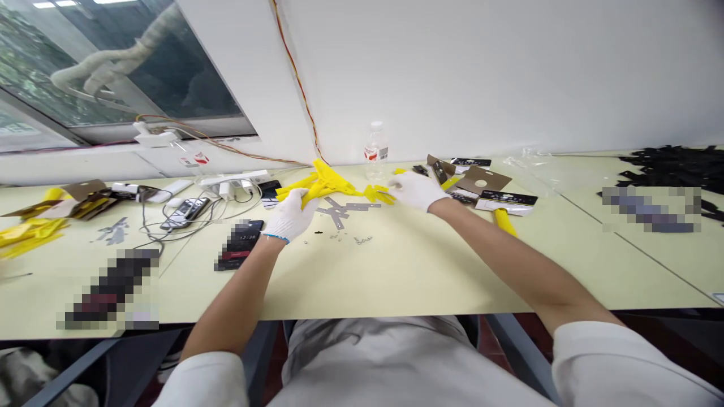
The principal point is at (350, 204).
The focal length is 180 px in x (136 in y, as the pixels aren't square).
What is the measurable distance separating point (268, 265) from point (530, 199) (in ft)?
2.018

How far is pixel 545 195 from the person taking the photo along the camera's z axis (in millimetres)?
505

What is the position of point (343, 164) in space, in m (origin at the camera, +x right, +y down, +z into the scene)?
(-0.029, -0.208, 0.699)

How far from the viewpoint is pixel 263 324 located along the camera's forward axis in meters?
0.379

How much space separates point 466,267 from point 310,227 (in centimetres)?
36.1

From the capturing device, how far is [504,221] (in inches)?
17.11

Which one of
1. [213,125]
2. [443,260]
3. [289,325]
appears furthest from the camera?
[213,125]

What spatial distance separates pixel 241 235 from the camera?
44.5 centimetres

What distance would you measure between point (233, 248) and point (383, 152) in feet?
1.678

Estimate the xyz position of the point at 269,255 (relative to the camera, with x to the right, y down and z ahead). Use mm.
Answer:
(-138, 114, 304)

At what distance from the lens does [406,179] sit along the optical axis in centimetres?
39.3

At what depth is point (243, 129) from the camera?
65.2 centimetres

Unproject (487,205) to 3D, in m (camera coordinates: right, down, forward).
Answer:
(0.358, 0.004, 0.470)

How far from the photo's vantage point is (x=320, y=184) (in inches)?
15.19

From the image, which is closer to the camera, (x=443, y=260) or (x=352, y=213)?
(x=443, y=260)

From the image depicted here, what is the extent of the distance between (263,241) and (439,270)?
1.101 ft

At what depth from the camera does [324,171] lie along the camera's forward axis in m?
0.382

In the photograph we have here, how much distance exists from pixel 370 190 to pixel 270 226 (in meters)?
0.333

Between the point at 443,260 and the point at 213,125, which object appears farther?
the point at 213,125

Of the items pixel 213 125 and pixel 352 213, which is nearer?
pixel 352 213

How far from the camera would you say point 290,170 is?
2.241 feet

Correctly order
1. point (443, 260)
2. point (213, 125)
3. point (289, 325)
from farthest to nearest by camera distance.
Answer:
point (213, 125) → point (289, 325) → point (443, 260)

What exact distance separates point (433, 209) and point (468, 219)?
0.058 m
